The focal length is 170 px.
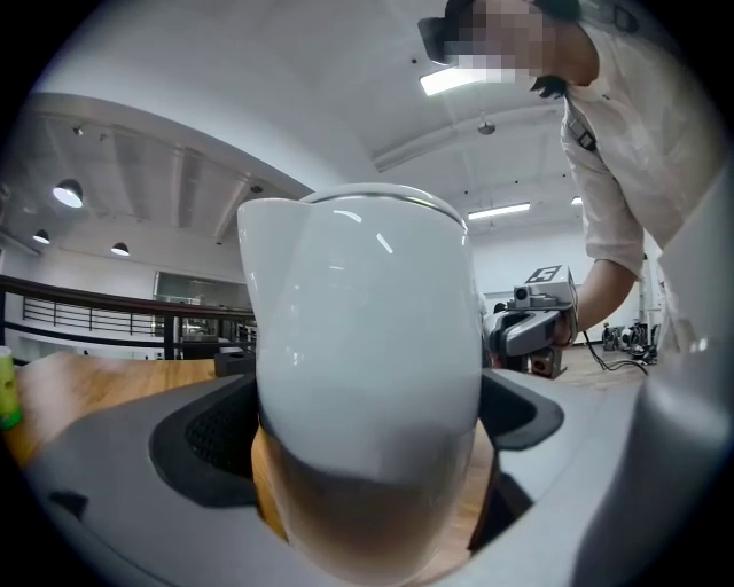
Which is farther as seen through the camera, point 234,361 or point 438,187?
point 438,187

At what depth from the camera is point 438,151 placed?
2257 mm

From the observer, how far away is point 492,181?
2.742m

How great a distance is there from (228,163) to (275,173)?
0.434 metres

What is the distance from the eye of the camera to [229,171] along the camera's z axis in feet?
7.945

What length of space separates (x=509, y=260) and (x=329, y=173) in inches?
182.12

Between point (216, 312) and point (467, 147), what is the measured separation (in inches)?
147.92

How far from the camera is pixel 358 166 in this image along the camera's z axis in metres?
2.260

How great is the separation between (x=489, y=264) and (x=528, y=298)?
4.899 m

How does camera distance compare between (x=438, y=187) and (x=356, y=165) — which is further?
(x=438, y=187)

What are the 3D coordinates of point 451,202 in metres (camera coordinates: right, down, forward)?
(1.899, -2.119, 3.562)

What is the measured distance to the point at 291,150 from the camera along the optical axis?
4.391 ft

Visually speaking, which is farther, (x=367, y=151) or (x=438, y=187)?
(x=438, y=187)

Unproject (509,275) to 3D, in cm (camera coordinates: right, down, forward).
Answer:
(362.7, -44.4, 377.2)

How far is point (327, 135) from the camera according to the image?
69.21 inches

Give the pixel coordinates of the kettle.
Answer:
[361, 345]

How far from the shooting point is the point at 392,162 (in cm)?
252.7

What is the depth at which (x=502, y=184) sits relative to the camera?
272.1 cm
